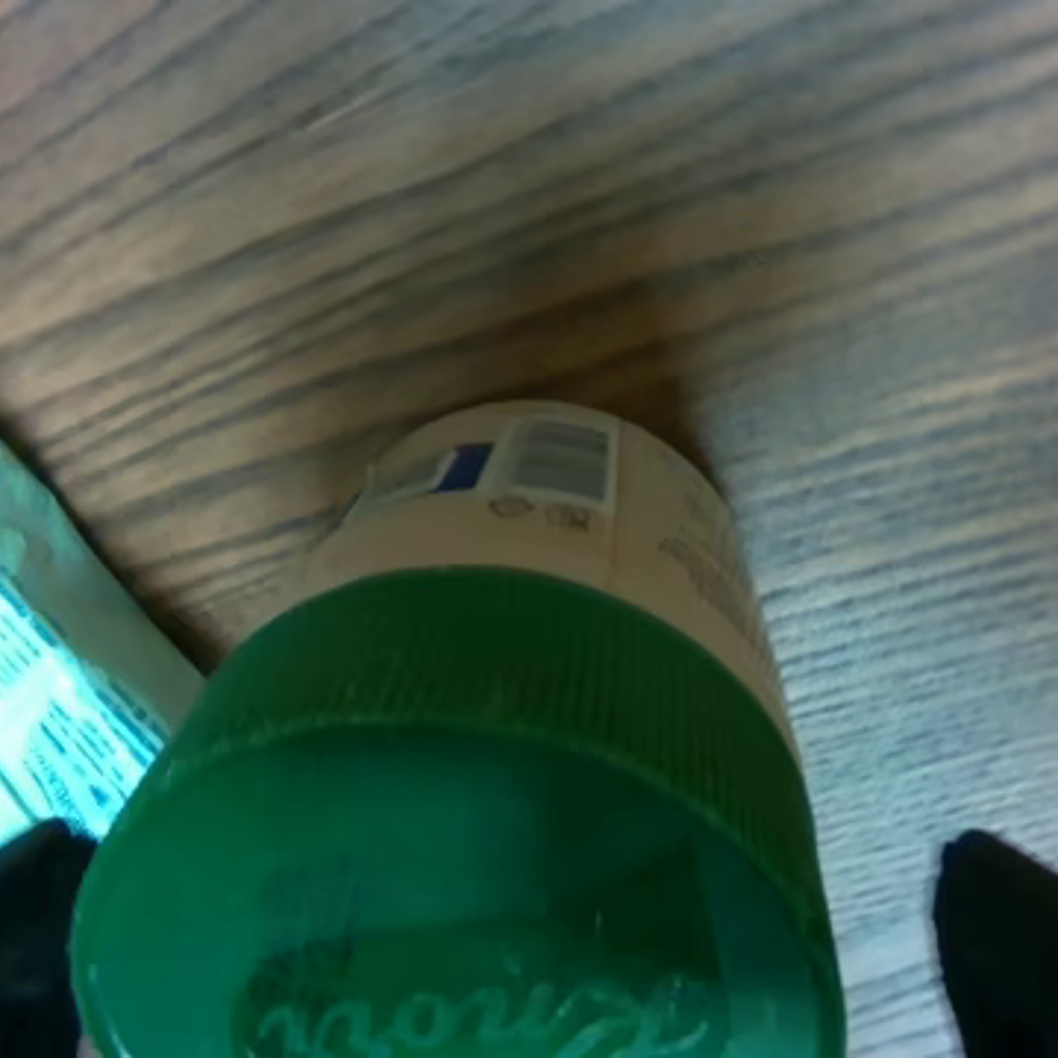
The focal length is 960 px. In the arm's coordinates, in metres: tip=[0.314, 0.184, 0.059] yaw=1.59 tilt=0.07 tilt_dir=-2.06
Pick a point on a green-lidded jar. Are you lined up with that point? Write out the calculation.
Green-lidded jar: pixel (459, 853)
Spot straight below the gripper: (566, 580)
Gap right in the picture ≈ -0.005 m
Gap up in the picture ≈ 0.020 m (measured in the arm's xy plane; from this camera angle, the point appears below the landing spot)
Picture right, in the arm's axes = (cos(yaw), sin(yaw)) = (cos(1.59), sin(1.59)) = (-0.019, 1.000)
Picture up, in the arm's axes = (-sin(yaw), cos(yaw)) = (-1.000, -0.019)
Move = gap right × picture right + gap up × picture up = -0.005 × (-0.019, 1.000) + 0.020 × (-1.000, -0.019) = (-0.020, -0.005) m
Target = tip + move = (0.314, 0.184) + (-0.020, -0.005) = (0.294, 0.179) m
Distance to move = √((-0.020)² + (-0.005)²) = 0.021 m
Lined up (within 0.02 m)? 0.021 ≥ 0.02, so no
